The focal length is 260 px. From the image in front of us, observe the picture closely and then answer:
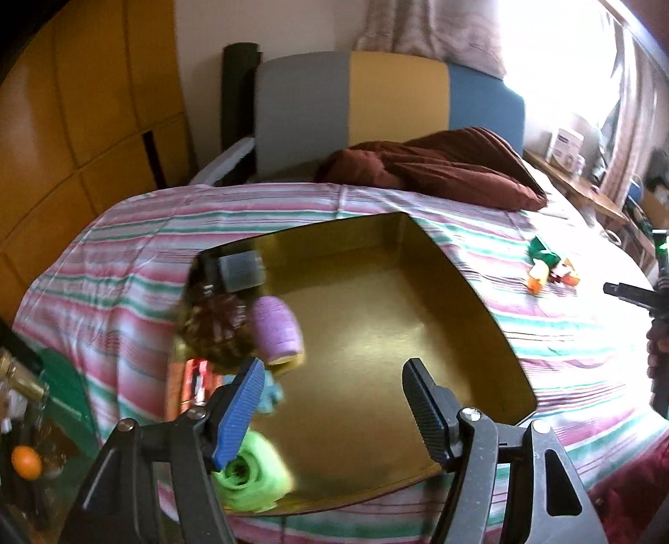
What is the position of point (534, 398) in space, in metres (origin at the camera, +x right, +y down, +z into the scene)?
(0.152, 0.091, 0.134)

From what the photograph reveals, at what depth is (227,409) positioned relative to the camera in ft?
0.236

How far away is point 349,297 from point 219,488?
0.752ft

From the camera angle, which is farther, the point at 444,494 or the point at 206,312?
the point at 206,312

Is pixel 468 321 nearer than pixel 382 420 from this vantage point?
No

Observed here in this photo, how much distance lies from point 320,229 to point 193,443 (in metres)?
0.277

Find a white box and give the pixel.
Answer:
(567, 141)

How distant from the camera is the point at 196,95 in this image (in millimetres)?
994

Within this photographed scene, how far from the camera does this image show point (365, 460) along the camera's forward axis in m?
0.166

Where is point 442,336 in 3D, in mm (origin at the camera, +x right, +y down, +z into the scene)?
(112, 65, 246)

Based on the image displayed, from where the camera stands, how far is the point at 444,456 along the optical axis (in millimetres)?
57

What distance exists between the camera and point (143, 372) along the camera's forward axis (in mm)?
214

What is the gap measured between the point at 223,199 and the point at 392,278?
0.378 m

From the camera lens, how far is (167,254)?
14.27 inches

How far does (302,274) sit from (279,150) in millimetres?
813

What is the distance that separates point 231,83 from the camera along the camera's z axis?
0.841m

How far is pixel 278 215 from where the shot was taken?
423 millimetres

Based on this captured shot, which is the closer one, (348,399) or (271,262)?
(348,399)

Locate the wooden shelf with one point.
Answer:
[588,187]
